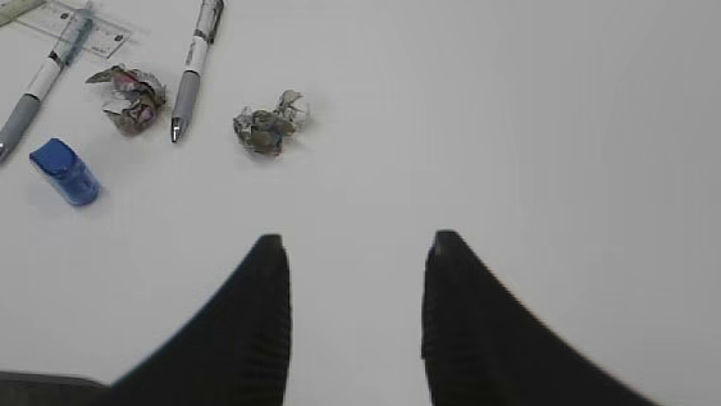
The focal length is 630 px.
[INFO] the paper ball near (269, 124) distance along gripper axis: 10.0 inches
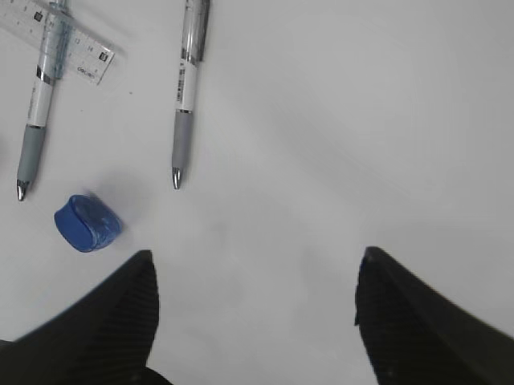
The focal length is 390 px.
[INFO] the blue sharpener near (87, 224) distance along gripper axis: 4.9 inches
